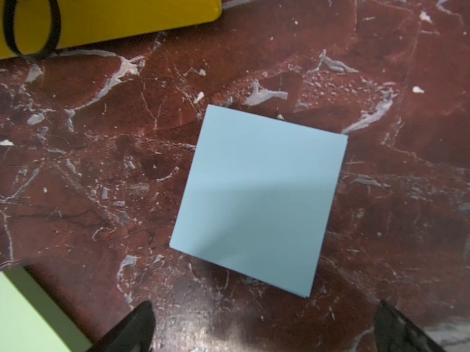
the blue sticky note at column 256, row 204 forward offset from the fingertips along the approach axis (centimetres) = 4
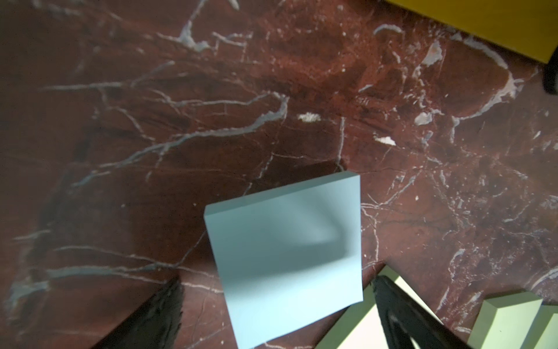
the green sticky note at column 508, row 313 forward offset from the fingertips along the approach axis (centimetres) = 5
